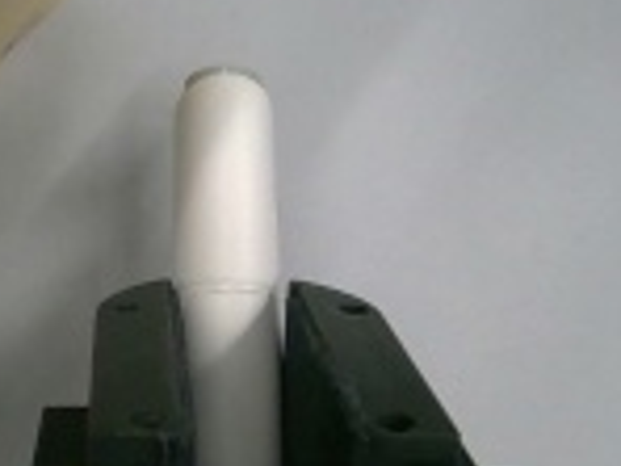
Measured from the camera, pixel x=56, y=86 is 135 mm away.
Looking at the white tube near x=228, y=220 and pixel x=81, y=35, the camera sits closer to the white tube near x=228, y=220.
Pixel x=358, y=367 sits 82 mm from the camera.
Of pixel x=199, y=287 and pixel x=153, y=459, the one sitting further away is pixel x=199, y=287.
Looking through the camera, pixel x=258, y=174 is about 96 mm away.
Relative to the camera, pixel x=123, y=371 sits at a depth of 79 mm.
